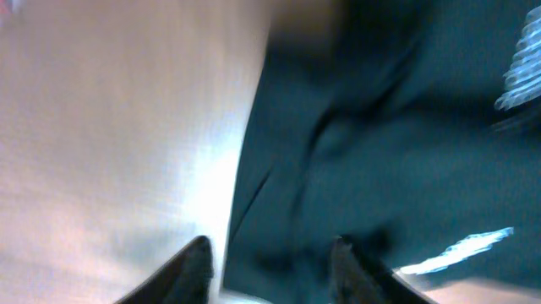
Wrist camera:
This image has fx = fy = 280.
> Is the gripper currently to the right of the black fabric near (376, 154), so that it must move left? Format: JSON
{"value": false}
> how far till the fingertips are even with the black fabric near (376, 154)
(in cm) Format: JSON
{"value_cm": 9.1}
